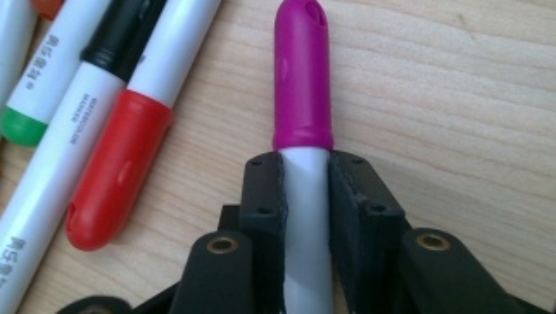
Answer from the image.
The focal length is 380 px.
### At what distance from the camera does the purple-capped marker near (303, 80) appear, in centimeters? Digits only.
8.9

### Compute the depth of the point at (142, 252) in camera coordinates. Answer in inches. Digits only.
4.5

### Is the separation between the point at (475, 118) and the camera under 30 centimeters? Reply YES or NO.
YES

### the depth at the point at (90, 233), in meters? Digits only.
0.104

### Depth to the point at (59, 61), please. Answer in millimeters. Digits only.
112

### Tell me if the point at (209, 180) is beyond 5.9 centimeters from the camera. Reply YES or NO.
YES

